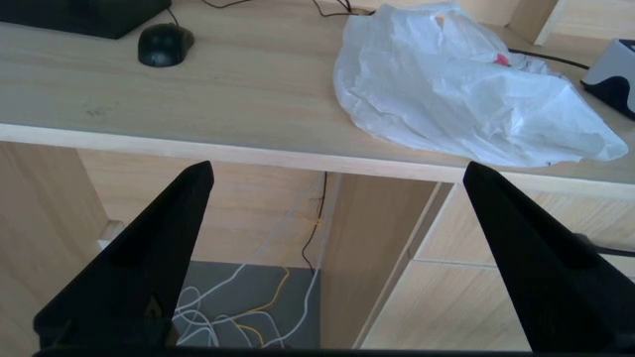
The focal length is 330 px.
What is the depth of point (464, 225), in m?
0.36
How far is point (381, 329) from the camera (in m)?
0.55
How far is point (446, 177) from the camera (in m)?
0.31
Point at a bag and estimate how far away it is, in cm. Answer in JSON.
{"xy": [466, 80], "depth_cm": 23.9}
